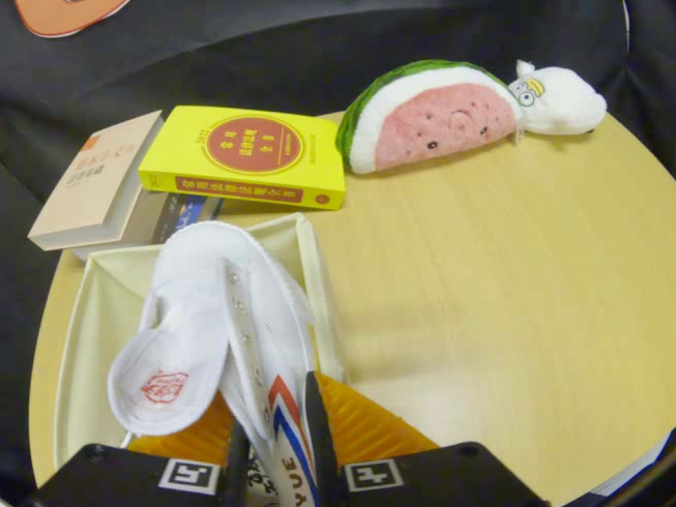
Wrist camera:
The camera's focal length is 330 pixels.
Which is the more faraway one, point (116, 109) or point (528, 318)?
Point (116, 109).
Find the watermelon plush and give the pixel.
(431, 120)
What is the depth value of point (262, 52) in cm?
Roughly 52.5 centimetres.
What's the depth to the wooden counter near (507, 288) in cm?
Roughly 33.8 centimetres.
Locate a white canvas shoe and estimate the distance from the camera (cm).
(229, 337), 11.9 centimetres
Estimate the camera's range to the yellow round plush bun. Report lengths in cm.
Not in frame.
